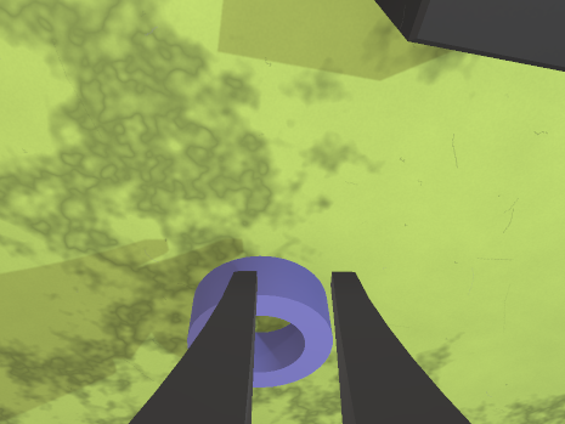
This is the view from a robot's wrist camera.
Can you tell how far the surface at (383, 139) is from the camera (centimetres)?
Roughly 14.0 centimetres.
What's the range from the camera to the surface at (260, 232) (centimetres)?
I'd estimate 15.9 centimetres.
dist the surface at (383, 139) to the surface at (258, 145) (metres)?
Looks like 0.037 metres.
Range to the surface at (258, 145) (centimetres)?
14.0 centimetres or so.
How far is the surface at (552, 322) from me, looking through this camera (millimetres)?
Roughly 193 millimetres.
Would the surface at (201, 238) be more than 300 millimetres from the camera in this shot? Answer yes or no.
No
